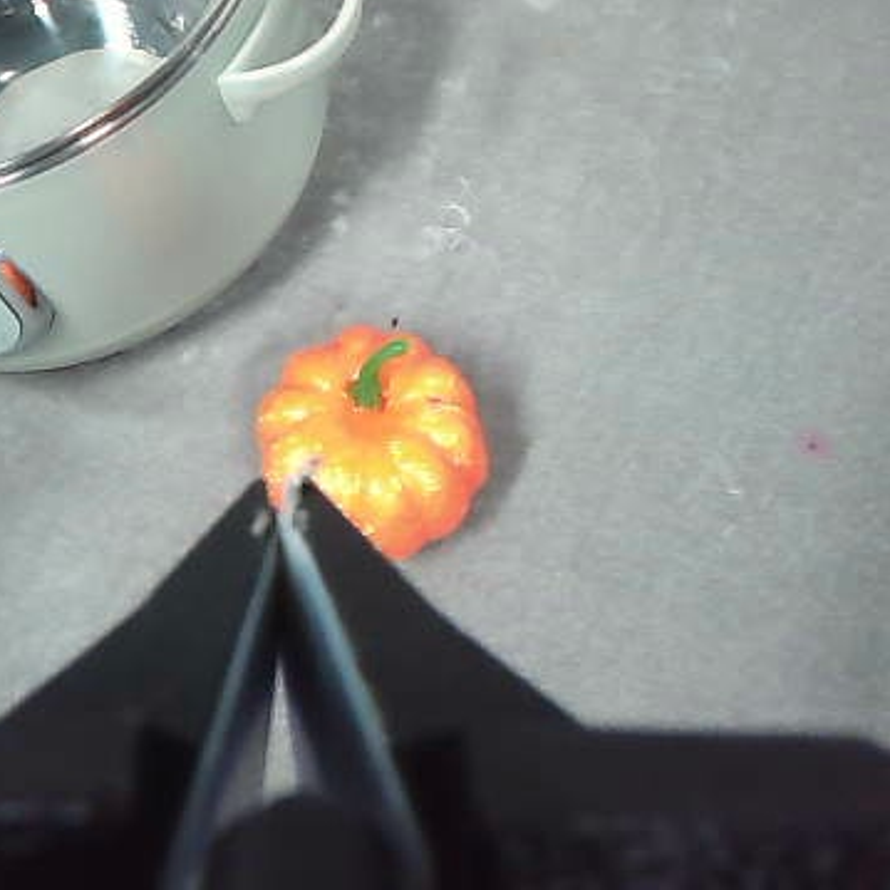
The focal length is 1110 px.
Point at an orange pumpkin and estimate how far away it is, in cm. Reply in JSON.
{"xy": [370, 417], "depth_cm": 38.1}
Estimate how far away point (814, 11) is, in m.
0.493
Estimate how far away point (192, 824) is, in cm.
7.4
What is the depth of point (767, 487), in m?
0.394
